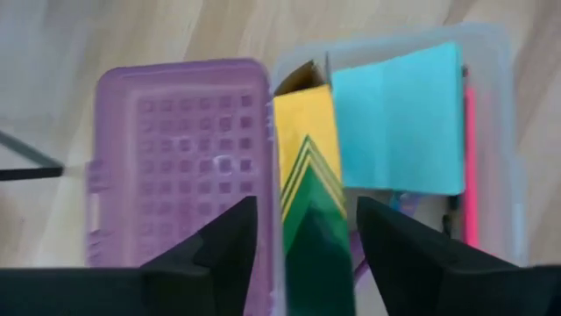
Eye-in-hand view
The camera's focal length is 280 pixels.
Operator: Does the spot at pixel (x=355, y=112) appear deeper in the image than the spot at pixel (x=258, y=146)?
A: No B: Yes
Robot: A: No
Operator: Does the spot at pixel (x=184, y=122) appear deeper in the image than the spot at pixel (x=471, y=133)?
A: Yes B: No
Robot: A: Yes
Operator: Does the spot at pixel (x=53, y=64) appear deeper in the image than the pink pencil seen at (x=471, y=167)?
A: Yes B: No
Robot: A: Yes
Operator: Does the spot at pixel (x=483, y=201) appear deeper in the image than the spot at pixel (x=372, y=219)?
A: No B: Yes
Robot: B: Yes
Operator: If I drew a straight line from the spot at pixel (x=258, y=146) to the pink pencil seen at (x=471, y=167), how long would it be?
A: 7.5 cm B: 14.2 cm C: 27.1 cm D: 51.7 cm
Robot: B: 14.2 cm
Operator: Measure the spot at pixel (x=355, y=112) to the spot at pixel (x=372, y=219), straight line.
A: 6.2 cm B: 9.7 cm
Robot: B: 9.7 cm
Operator: Find the real distance, not the image one, between the spot at pixel (x=471, y=133) and the spot at pixel (x=184, y=122).
A: 5.1 cm B: 20.5 cm C: 10.2 cm
Robot: B: 20.5 cm
